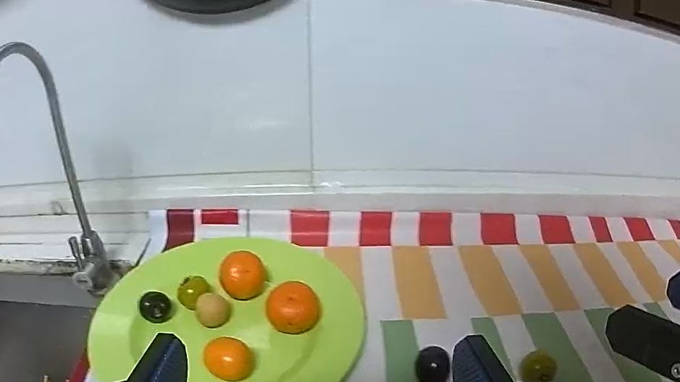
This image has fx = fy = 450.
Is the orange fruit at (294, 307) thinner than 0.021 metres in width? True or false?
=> false
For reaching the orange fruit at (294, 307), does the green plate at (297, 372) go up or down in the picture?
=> up
